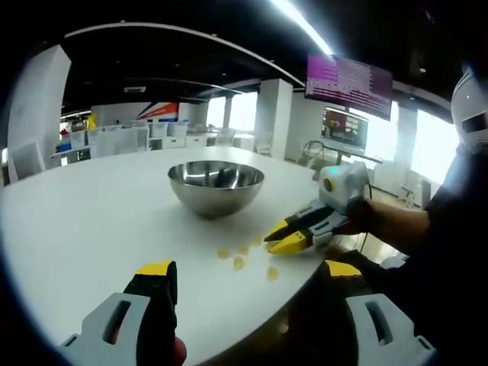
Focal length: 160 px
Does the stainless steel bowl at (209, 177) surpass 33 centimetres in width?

No.

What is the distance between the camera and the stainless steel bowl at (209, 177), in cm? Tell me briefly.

Its depth is about 36.6 centimetres.

